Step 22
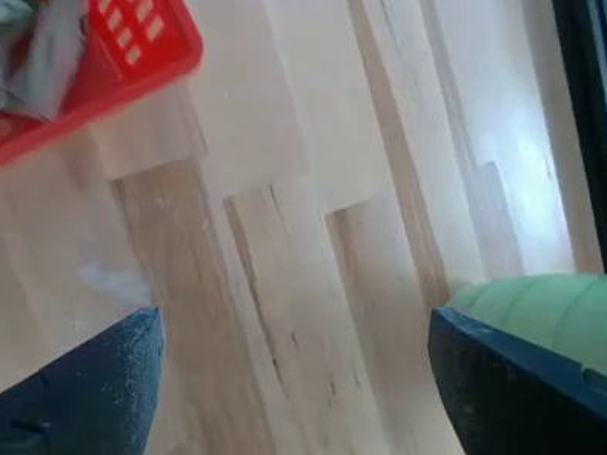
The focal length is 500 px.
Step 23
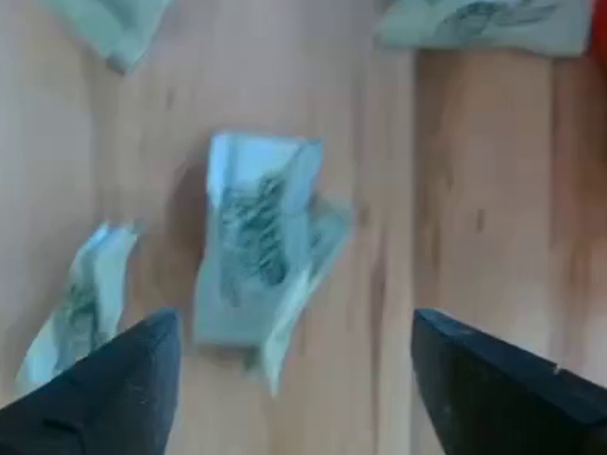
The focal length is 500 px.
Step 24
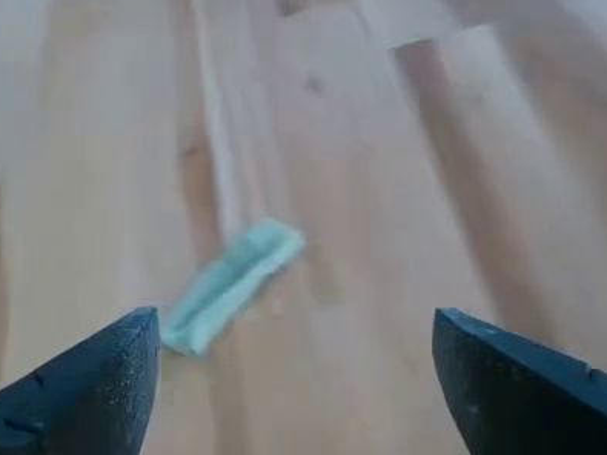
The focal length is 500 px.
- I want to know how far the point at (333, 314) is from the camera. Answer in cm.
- Measured from the camera, the point at (333, 314) is 18.2cm away.
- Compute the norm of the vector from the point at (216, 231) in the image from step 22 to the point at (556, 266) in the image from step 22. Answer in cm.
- Measured point to point, the point at (216, 231) in the image from step 22 and the point at (556, 266) in the image from step 22 are 21.9cm apart.
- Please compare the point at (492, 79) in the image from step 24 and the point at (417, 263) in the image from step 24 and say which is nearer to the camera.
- Of the point at (492, 79) in the image from step 24 and the point at (417, 263) in the image from step 24, the lower depth value goes to the point at (417, 263) in the image from step 24.
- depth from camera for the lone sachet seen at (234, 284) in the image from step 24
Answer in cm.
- The distance between the lens and the lone sachet seen at (234, 284) in the image from step 24 is 19.0cm.
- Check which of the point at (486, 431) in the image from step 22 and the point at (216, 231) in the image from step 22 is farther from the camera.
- When the point at (486, 431) in the image from step 22 and the point at (216, 231) in the image from step 22 are compared by camera distance, the farther is the point at (216, 231) in the image from step 22.
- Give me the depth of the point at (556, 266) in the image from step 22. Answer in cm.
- Relative to the camera, the point at (556, 266) in the image from step 22 sits at a depth of 32.0cm.
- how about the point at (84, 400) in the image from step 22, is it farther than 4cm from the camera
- yes
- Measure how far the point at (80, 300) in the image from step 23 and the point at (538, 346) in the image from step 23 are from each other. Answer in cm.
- The distance from the point at (80, 300) in the image from step 23 to the point at (538, 346) in the image from step 23 is 14.0cm.
